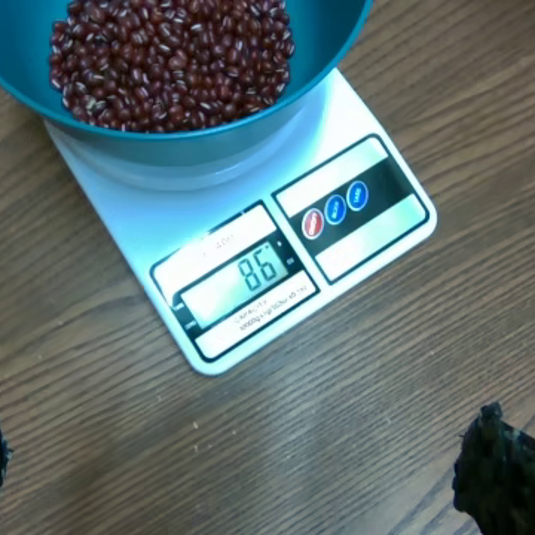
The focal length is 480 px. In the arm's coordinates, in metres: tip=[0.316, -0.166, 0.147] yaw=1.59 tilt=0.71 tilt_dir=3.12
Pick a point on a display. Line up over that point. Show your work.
Display: at (254, 272)
Where the gripper would land: (229, 412)
Gap right in the picture ≈ 0.012 m
Gap up in the picture ≈ 0.068 m
Picture right, in the arm's axes = (cos(yaw), sin(yaw)) = (cos(1.59), sin(1.59)) = (-0.019, 1.000)
Picture up, in the arm's axes = (-sin(yaw), cos(yaw)) = (-1.000, -0.019)
Move = gap right × picture right + gap up × picture up = 0.012 × (-0.019, 1.000) + 0.068 × (-1.000, -0.019) = (-0.068, 0.011) m
New position = tip + move = (0.316, -0.166) + (-0.068, 0.011) = (0.248, -0.155) m
Distance to move = √((-0.068)² + 0.011²) = 0.069 m
Lined up before the move (within 0.02 m)? 0.069 ≥ 0.02, so no
